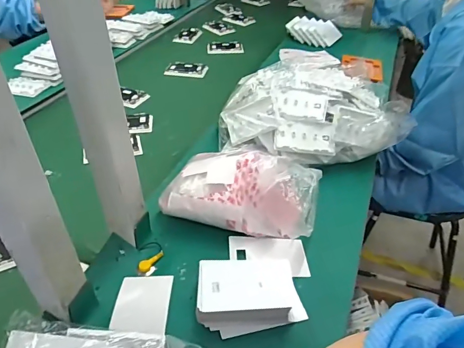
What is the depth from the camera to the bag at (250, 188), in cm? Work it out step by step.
Opposite edges: (163, 191), (313, 229)
Physical size across the view ≈ 22.8 cm
Apparent size = √((313 − 163)² + (229 − 191)²) = 155 px
Focal length ≈ 380 px
Depth = focal length × physical size / apparent size = 380 × 22.8 / 155 = 55.9 cm
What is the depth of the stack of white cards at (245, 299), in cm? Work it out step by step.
Opposite edges: (195, 314), (307, 314)
Physical size across the view ≈ 13.9 cm
Apparent size = 307 − 195 = 112 px
Depth = focal length × physical size / apparent size = 380 × 13.9 / 112 = 47.2 cm
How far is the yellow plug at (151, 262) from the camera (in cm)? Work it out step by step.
Opposite edges: (137, 268), (163, 255)
Physical size across the view ≈ 4.0 cm
Apparent size = √((163 − 137)² + (268 − 255)²) = 29 px
Depth = focal length × physical size / apparent size = 380 × 4.0 / 29 = 52.4 cm
